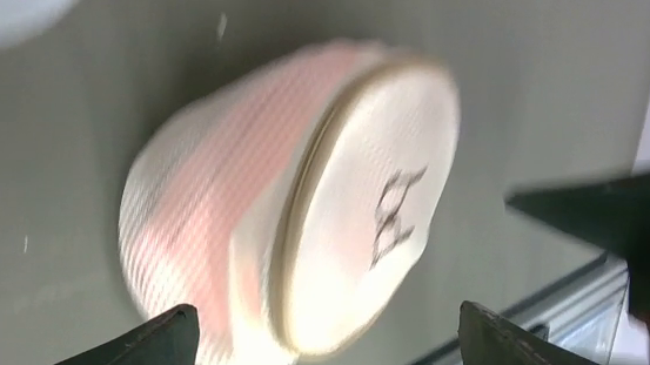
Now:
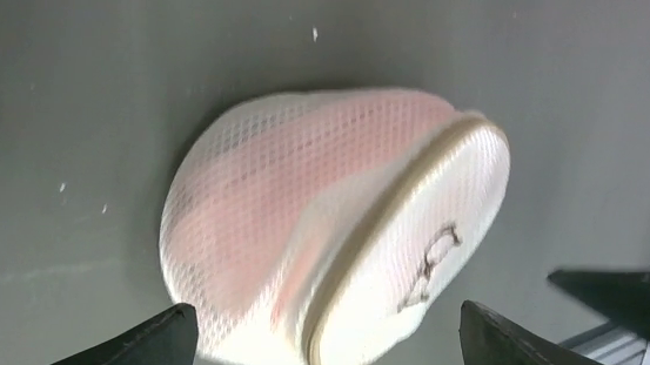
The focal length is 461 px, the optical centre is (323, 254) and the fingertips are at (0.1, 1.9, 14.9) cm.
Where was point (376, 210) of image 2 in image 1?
[292, 195]
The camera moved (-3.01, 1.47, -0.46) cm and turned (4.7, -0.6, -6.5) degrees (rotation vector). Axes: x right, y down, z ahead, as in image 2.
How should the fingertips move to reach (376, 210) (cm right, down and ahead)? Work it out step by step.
In image 1: (292, 195)
Lens distortion: small
Corrected for the turn = (292, 195) rotated by (-4.7, 0.6, 6.5) degrees = (302, 230)
Parallax in x = 302 - 376 = -74 px
Pixels from centre = 302 - 323 = -21 px
Depth = (focal length * move right - pixels from centre * move ahead) / parallax = (461 * (-3.01) - (-21) * (-0.46)) / (-74) = (-1387.61 - 9.66) / (-74) = -1397.27 / (-74) = 18.9 cm
Right of the camera = (x - centre x) * depth / focal length = (376 - 323) * 18.9 / 461 = 2.2 cm
Down from the camera = (y - centre y) * depth / focal length = (210 - 254) * 18.9 / 461 = -1.8 cm
From the fingertips = (right, down, depth) - fingertips = (2.2, -1.8, 18.9) - (0.1, 1.9, 14.9) = (2.1, -3.7, 4.0) cm
Between the fingers? no
